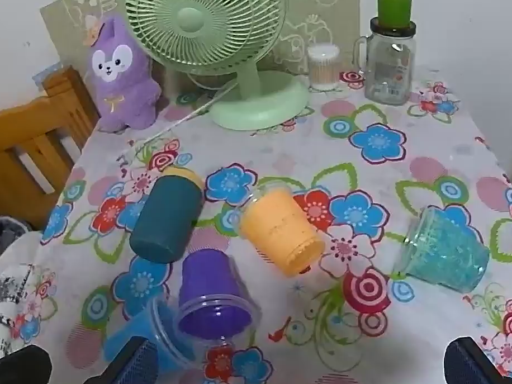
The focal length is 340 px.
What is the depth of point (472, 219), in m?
0.389
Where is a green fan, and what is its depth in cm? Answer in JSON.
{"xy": [205, 4], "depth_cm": 31.5}
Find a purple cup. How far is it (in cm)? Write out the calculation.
Position in the image: (214, 320)
Edges: (214, 340), (221, 251)
Span in pixels = √((221 − 214)² + (340 − 251)²) = 89 px
Physical span ≈ 8.9 cm
Depth = focal length × physical span / span in pixels = 340 × 8.9 / 89 = 34.0 cm
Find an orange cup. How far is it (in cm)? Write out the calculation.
Position in the image: (274, 221)
Edges: (255, 246), (304, 213)
Span in pixels = √((304 − 255)² + (246 − 213)²) = 59 px
Physical span ≈ 6.1 cm
Depth = focal length × physical span / span in pixels = 340 × 6.1 / 59 = 35.2 cm
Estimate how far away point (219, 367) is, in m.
0.317
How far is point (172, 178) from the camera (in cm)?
39.9
